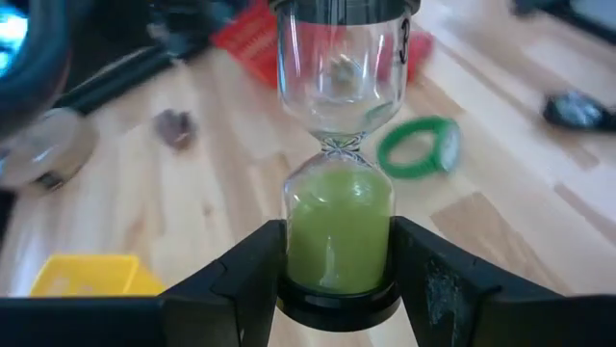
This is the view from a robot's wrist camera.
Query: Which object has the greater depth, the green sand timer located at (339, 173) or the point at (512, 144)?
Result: The point at (512, 144) sits farther back.
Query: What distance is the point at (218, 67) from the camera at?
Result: I'd say 48.8 cm.
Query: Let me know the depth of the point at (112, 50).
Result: About 18.2 cm.
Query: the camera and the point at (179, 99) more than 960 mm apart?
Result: nope
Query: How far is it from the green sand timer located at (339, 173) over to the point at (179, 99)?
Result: My estimate is 44.7 cm.
